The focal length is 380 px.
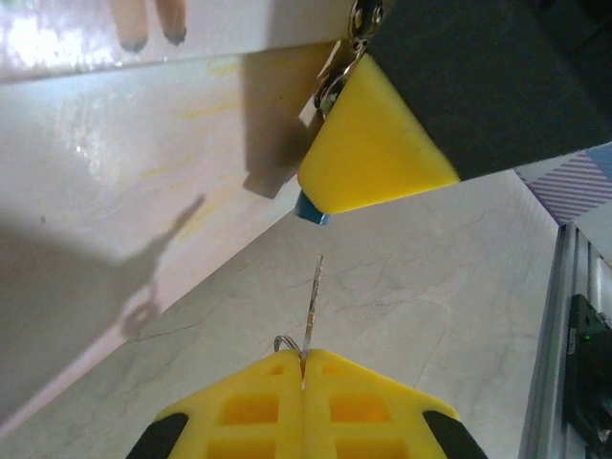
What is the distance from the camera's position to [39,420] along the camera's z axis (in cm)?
12.9

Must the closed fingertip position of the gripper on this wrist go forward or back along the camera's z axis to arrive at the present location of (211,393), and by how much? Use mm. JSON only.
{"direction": "back", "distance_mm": 22}

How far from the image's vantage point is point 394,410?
6.4 cm

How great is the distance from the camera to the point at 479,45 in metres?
0.071

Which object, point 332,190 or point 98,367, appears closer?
point 332,190

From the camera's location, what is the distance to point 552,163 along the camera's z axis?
0.603 meters

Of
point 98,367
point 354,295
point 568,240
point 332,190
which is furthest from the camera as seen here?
point 568,240

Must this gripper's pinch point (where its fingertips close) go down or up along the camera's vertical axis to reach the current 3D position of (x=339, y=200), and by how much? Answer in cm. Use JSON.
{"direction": "up", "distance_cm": 4.4}

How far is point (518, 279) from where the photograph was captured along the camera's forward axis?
396mm

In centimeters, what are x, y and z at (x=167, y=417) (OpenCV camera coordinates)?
(-2.3, 3.2, 6.3)

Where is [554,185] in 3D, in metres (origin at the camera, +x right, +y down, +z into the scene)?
(0.418, -0.075, 0.613)

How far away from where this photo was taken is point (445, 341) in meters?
0.275

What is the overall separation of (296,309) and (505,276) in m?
0.269

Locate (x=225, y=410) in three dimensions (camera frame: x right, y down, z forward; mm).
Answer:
(-14, 33, 69)

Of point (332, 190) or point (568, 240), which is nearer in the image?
point (332, 190)

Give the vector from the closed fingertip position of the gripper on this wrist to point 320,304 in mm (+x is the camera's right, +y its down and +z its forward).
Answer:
(11, 9, 133)

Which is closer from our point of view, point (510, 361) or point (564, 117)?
point (564, 117)

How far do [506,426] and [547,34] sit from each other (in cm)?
28.7

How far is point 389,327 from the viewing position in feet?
0.818

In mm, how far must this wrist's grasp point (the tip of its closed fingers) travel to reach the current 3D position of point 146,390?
92

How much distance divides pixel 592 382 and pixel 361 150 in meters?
0.400

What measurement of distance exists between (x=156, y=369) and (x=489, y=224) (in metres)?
0.386

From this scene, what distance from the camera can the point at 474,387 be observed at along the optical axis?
268 millimetres

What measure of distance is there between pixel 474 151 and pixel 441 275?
0.255 meters

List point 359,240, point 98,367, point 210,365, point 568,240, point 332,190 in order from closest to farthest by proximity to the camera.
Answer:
point 332,190
point 98,367
point 210,365
point 359,240
point 568,240

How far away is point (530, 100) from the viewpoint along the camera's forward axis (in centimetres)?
7.1
